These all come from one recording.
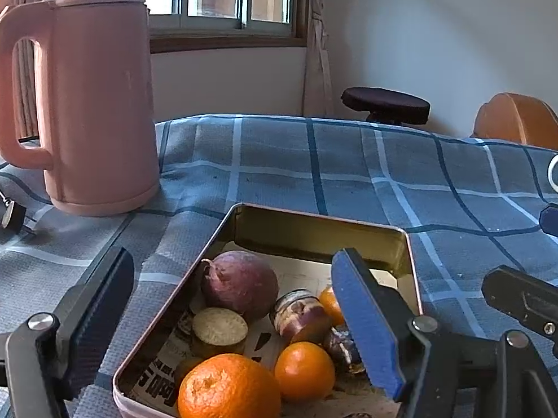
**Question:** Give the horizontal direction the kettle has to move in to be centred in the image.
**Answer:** Right.

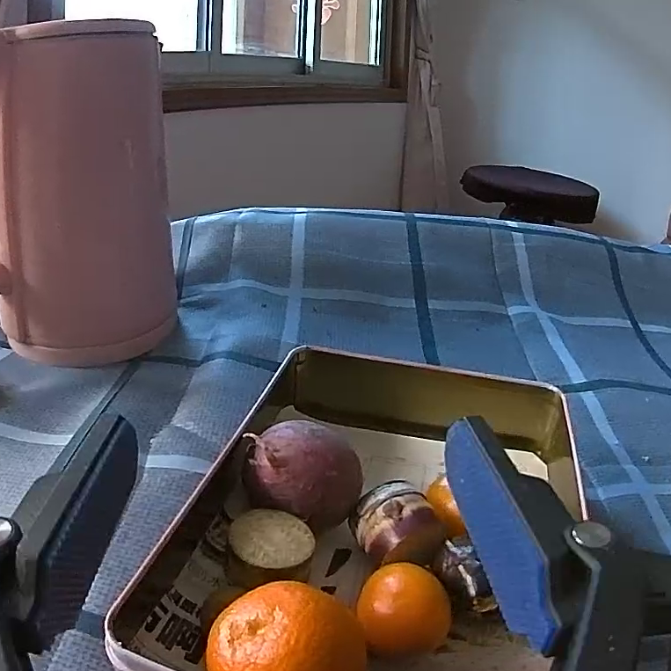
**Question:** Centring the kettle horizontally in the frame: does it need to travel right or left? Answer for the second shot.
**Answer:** Right.

